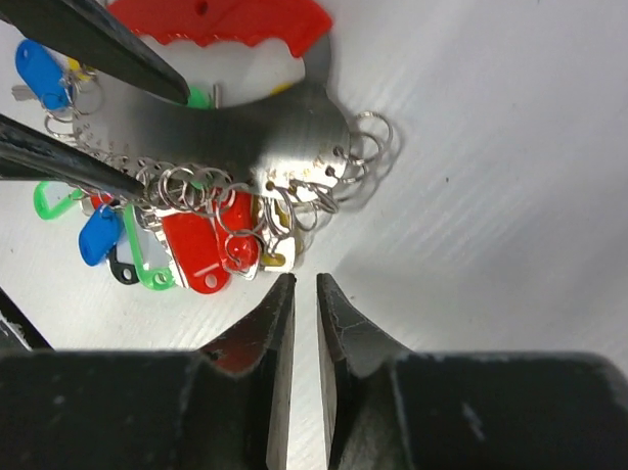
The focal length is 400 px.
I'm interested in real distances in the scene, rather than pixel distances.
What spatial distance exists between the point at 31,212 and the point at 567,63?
28.3cm

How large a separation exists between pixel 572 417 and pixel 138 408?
0.04m

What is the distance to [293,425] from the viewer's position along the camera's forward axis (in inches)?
7.59

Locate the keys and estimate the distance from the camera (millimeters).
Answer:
(199, 249), 191 millimeters

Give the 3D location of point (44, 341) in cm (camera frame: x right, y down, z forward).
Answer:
(-17.8, 7.0, 25.9)

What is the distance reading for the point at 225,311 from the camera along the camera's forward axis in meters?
0.20

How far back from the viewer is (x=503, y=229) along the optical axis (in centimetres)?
14.3

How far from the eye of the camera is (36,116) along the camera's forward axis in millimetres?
226

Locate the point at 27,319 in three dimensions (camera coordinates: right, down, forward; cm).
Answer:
(-19.2, 5.7, 26.3)

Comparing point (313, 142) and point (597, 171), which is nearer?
point (597, 171)

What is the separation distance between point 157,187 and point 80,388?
0.17 m

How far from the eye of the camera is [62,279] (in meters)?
0.24

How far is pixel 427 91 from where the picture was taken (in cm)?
14.5

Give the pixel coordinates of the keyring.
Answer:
[240,132]

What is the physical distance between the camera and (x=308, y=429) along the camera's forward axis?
0.19m

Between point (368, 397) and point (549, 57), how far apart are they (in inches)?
5.24

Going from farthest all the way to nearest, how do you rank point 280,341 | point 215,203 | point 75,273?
point 75,273
point 215,203
point 280,341

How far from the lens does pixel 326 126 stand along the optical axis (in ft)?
0.52

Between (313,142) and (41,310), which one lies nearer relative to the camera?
(313,142)
